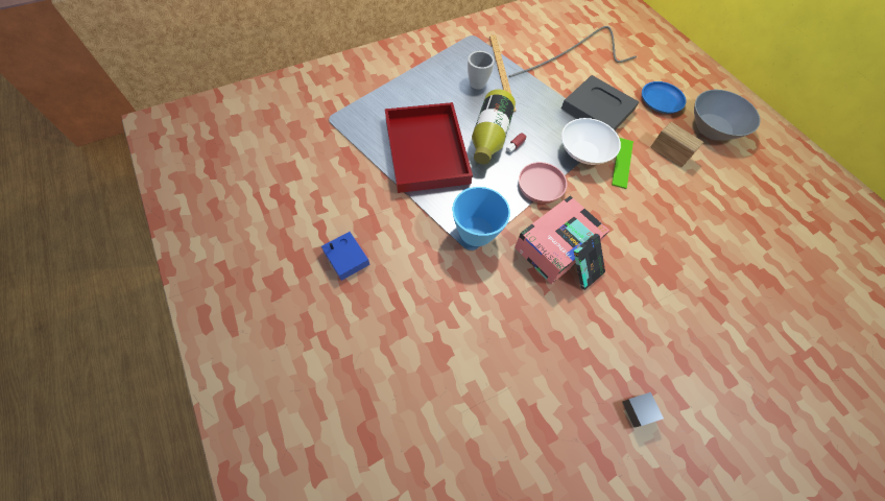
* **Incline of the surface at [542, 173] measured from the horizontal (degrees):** 1°
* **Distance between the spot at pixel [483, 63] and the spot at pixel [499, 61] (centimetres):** 7.0 cm
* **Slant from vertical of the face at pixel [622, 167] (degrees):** 90°
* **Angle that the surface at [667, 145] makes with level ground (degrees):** 90°
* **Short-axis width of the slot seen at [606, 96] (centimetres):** 2.8 cm
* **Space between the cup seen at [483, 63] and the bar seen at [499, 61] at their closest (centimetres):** 3.1 cm
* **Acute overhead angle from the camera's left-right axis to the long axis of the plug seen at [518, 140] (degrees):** 48°
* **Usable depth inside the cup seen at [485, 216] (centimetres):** 6.1 cm
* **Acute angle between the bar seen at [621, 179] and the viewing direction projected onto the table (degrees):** 13°
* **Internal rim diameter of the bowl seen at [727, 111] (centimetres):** 11.8 cm
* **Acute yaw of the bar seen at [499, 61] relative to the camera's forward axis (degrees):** 11°
